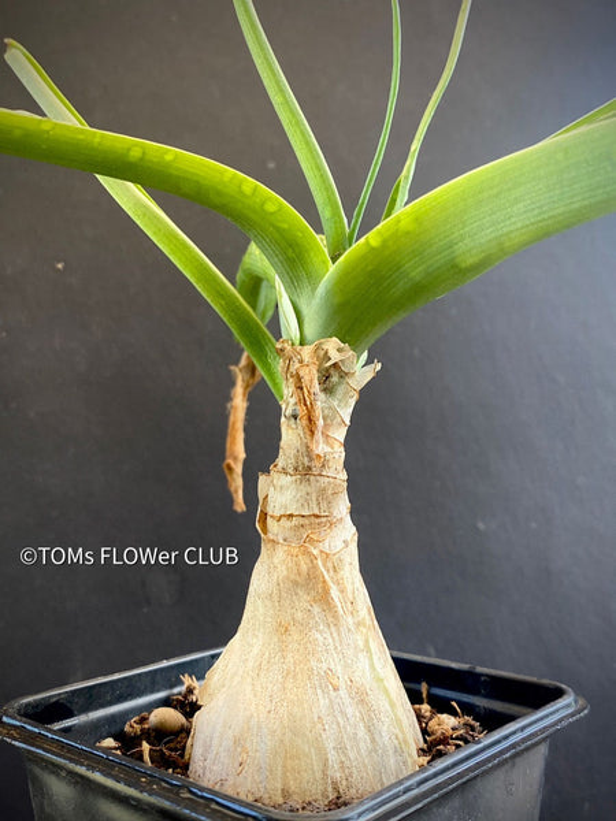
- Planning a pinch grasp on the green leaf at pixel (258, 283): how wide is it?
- 0.3 inches
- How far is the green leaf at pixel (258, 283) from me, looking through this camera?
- 10.5 inches
